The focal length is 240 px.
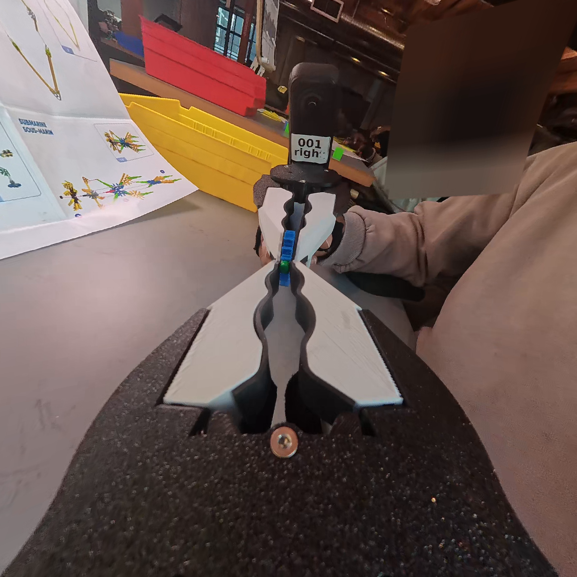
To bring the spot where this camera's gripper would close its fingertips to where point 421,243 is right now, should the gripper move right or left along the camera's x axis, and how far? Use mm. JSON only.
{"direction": "right", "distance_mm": 214}

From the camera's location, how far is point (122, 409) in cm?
6.2

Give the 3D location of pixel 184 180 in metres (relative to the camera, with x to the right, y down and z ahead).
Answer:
(-0.175, -0.181, 0.407)

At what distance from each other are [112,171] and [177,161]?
0.134 metres

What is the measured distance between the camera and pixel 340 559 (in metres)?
0.038

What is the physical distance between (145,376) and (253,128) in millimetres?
725

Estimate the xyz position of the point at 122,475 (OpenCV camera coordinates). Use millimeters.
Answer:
(-34, 39, 50)

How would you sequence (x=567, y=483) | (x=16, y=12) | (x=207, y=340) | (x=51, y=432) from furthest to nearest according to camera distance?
(x=16, y=12), (x=567, y=483), (x=51, y=432), (x=207, y=340)

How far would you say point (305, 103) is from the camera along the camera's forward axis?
21.4 centimetres

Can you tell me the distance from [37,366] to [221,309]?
168 mm

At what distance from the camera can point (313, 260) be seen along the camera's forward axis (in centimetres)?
30.6

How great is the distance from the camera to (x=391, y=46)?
4.671m

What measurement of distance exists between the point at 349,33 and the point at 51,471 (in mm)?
6909

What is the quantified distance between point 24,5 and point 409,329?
60.8 centimetres

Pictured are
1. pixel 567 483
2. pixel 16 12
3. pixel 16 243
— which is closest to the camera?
pixel 567 483

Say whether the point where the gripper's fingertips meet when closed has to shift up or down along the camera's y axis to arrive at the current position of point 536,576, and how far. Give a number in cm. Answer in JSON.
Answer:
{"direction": "down", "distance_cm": 6.1}

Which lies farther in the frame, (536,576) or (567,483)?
(567,483)

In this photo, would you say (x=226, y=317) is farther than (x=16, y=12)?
No

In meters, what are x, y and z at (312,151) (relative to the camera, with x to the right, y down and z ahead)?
(0.025, -0.143, 0.253)

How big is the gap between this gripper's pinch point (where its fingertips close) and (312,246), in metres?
0.032

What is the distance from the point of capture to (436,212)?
0.382 meters

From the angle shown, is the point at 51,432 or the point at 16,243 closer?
the point at 51,432

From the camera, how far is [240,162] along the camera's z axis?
1.393 feet

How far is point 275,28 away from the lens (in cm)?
98.0

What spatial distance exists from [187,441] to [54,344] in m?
0.199

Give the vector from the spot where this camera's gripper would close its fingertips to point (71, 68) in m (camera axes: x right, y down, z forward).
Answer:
(-0.276, -0.265, 0.155)

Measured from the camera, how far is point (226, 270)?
0.318 meters
